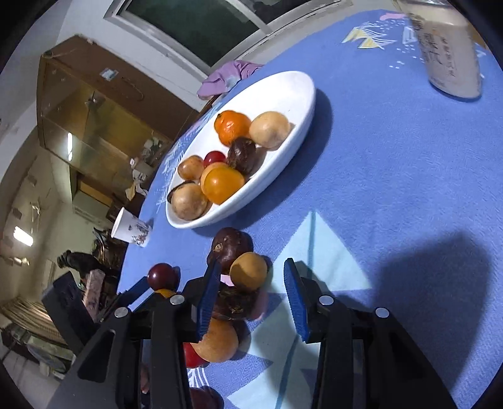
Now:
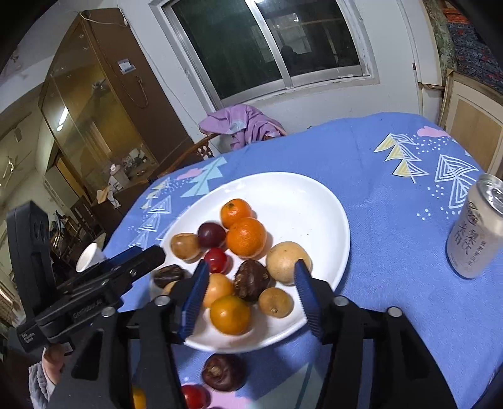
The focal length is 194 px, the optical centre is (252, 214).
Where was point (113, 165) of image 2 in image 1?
[132, 159]
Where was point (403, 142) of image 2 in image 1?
[366, 27]
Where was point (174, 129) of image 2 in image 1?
[177, 107]
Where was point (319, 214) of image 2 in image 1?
[294, 92]
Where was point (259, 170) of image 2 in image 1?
hidden
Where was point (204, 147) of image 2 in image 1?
hidden
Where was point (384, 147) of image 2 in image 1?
[351, 37]
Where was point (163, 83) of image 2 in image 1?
[150, 73]
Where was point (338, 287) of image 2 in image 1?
[324, 136]
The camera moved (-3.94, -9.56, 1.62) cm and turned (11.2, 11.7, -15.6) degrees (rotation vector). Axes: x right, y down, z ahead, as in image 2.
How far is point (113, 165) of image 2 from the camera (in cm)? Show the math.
Match in image 1: (132, 159)
Lens distortion: too large to triangulate
Depth by eye ≈ 103.2 cm
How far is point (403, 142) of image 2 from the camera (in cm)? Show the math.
Match in image 1: (366, 27)
Lens distortion: too large to triangulate
Depth by eye ≈ 25.3 cm
